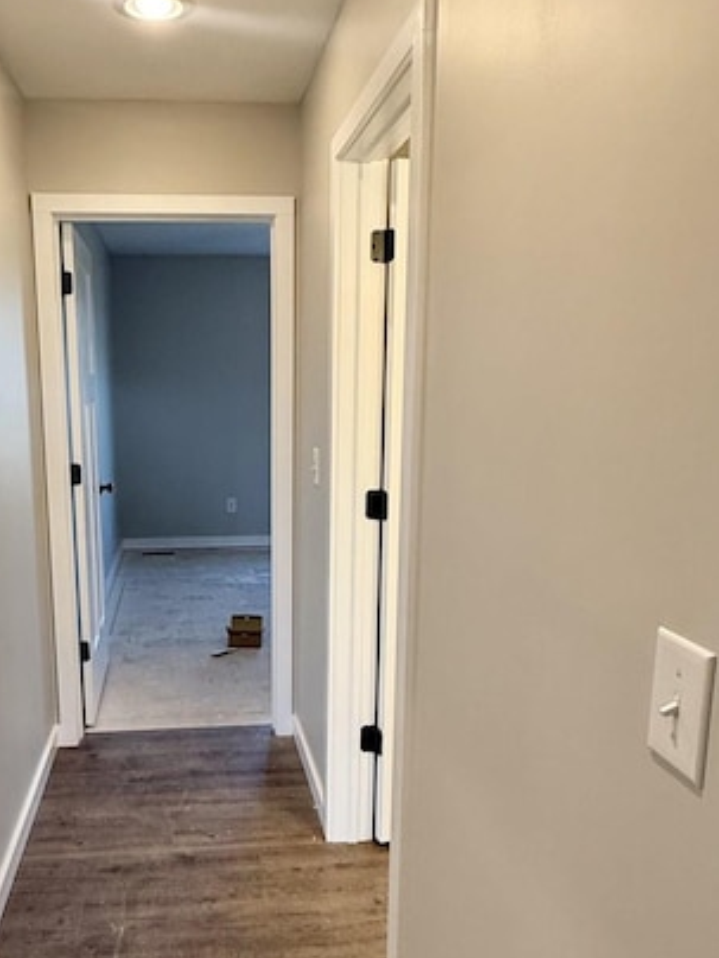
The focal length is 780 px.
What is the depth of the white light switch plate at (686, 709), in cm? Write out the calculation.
Endpoints: (687, 638), (672, 775)
Actual size: about 12.5 cm
Size in pixels = sqrt((687 - 672)^2 + (775 - 638)^2) = 138 px
Distance from the camera = focal length * actual size / size in pixels = 780 * 12.5 / 138 = 70.7 cm
